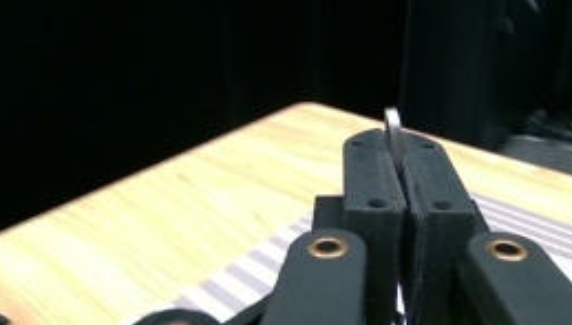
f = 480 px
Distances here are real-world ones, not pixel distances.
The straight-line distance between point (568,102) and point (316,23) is 1.21 m.
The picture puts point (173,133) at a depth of 1.40 m.
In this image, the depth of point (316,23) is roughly 1.48 m.
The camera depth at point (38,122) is 1.16 m.
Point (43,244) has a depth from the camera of 0.44 m.
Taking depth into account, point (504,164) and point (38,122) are 1.04 m apart.
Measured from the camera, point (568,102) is 1.92 m away.
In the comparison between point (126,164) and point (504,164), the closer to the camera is point (504,164).
